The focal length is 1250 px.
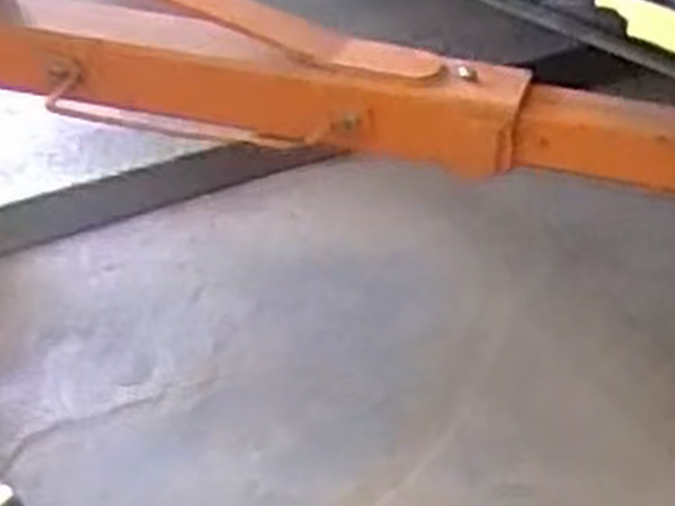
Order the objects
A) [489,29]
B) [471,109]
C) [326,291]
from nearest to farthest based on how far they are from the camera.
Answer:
[471,109] → [326,291] → [489,29]

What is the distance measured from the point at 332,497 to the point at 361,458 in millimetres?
51

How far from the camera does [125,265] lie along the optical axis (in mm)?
1340

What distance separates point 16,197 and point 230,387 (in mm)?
390

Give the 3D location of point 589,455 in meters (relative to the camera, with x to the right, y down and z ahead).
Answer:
(0.240, 0.193, 1.183)

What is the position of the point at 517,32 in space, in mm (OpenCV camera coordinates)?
(226, -275, 1547)

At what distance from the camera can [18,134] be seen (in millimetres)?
1394

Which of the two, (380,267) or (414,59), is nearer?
(414,59)

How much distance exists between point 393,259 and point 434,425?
23.4cm

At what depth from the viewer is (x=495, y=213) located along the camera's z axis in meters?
1.444

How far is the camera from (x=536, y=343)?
1302mm

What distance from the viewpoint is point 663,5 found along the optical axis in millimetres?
990

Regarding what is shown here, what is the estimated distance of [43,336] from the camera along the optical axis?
1.284 meters

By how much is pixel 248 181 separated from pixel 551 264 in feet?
1.170

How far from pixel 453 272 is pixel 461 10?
40.3 cm

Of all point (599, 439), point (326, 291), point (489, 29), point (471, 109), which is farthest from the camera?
point (489, 29)

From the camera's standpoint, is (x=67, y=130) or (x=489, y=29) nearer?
(x=67, y=130)

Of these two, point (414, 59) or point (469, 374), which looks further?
point (469, 374)

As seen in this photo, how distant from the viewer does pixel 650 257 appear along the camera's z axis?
1422 millimetres

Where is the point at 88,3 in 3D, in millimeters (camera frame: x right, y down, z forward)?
(-223, -224, 1126)

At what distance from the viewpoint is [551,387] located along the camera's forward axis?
4.112 ft

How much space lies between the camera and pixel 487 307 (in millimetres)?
1331

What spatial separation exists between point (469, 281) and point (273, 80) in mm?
384
